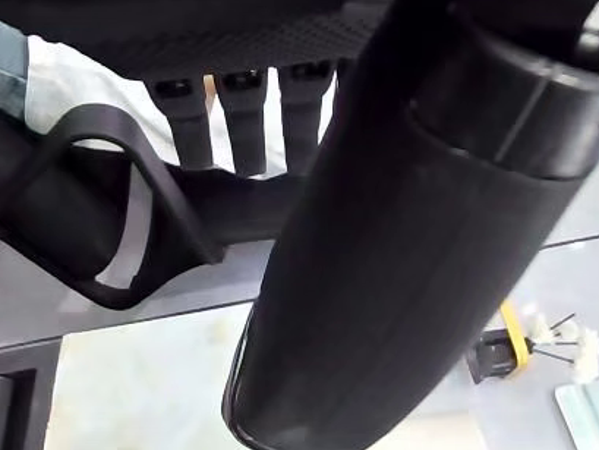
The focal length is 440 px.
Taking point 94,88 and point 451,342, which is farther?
point 94,88

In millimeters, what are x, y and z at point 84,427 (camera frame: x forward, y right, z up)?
(262, -128, -119)

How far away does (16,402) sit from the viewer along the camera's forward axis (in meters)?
0.28

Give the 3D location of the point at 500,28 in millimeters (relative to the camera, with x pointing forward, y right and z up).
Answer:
(43, 19, 19)

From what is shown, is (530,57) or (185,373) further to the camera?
(185,373)

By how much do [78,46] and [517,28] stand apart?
55mm

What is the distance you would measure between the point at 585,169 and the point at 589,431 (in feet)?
2.29

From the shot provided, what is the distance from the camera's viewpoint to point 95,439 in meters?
0.26

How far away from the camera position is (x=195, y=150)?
6.51 inches

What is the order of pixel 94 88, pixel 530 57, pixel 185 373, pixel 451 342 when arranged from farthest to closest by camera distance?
pixel 94 88
pixel 185 373
pixel 451 342
pixel 530 57

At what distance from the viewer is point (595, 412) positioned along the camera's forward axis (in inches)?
23.83

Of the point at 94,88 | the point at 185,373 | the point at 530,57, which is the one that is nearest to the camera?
the point at 530,57

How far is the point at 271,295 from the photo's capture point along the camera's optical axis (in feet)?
0.22

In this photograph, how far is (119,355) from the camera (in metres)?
0.28

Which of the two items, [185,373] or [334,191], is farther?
[185,373]

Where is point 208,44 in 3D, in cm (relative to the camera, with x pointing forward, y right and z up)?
(6.9, -1.4, 2.8)

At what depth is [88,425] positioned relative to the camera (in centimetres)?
26.2

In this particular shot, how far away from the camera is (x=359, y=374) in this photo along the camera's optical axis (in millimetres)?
64

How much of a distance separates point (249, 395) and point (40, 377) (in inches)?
10.48

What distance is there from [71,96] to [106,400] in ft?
1.21

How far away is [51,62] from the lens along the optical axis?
0.47 metres

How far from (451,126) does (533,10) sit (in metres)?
0.01

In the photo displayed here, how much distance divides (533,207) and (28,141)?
59.5cm
